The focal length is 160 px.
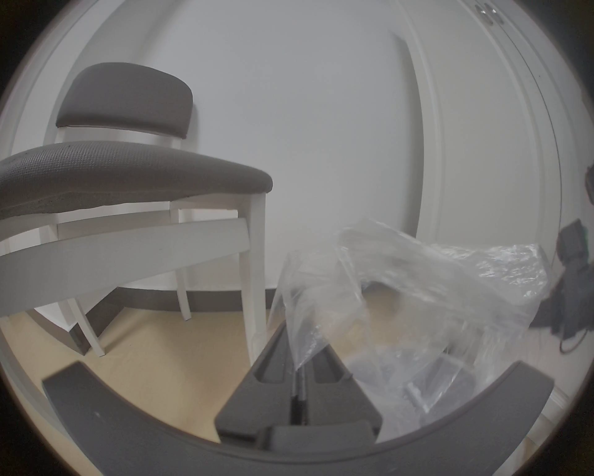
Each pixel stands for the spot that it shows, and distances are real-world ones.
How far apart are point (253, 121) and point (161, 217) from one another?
1.327 feet

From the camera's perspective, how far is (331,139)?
509 mm

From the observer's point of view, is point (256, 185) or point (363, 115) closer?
point (256, 185)

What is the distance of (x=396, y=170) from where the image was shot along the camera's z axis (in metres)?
0.62

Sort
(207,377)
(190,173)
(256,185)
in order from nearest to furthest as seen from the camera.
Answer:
(190,173), (256,185), (207,377)

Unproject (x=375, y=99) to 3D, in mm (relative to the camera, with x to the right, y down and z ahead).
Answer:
(335, -600, 504)

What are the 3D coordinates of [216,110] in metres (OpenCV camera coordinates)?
(-0.252, -0.406, 0.385)

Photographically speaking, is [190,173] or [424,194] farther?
[424,194]

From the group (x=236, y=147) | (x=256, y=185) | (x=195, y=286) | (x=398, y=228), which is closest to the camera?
(x=256, y=185)

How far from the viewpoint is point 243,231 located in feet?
0.61

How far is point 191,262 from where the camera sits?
0.14 m

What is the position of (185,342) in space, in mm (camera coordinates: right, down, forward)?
(-333, 305, 366)

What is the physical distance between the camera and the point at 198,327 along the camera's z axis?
0.44 m

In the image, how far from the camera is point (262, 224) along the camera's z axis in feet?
0.68

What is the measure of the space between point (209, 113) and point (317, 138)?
366 mm

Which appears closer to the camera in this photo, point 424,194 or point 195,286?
point 424,194

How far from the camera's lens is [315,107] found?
1.518ft

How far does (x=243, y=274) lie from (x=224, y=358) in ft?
1.06

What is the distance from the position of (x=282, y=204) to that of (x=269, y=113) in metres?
0.31

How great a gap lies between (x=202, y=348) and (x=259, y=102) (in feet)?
2.53

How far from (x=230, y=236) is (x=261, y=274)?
0.08 m

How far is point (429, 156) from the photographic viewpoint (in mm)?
358

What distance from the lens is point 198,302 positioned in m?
0.51
